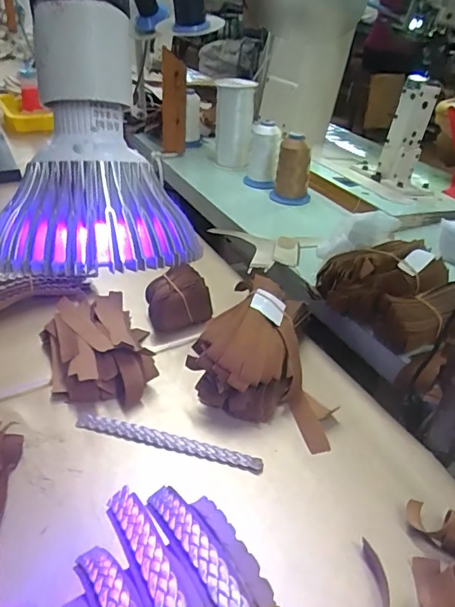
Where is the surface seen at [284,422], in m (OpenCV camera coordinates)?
(0.054, 0.112, 0.451)

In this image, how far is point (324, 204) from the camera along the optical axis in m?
0.788

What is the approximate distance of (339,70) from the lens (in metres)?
0.837

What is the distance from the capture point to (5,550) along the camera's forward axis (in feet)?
1.126

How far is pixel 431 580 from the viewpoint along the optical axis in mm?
322

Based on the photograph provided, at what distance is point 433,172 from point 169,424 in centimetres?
70.8

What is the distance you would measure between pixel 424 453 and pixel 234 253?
37.3cm

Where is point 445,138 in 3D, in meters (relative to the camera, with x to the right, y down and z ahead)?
(0.394, -0.299, 0.873)

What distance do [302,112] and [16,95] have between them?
71.2 centimetres

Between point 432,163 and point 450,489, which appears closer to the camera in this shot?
point 450,489

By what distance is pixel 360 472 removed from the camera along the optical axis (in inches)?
16.18

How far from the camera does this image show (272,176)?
0.807 metres

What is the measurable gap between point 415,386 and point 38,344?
39.8cm

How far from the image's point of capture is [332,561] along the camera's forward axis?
0.351m

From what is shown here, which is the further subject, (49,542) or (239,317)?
(239,317)

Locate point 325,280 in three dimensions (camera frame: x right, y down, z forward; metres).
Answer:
(0.111, -0.026, 0.549)

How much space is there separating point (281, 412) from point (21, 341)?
29.9 cm

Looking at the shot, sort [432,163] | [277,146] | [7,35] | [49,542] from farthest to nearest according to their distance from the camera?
1. [7,35]
2. [432,163]
3. [277,146]
4. [49,542]

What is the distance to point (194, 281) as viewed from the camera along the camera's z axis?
0.573 metres

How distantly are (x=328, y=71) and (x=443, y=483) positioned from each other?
29.18 inches

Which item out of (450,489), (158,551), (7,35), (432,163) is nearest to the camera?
(158,551)

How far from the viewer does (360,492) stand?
0.396 meters
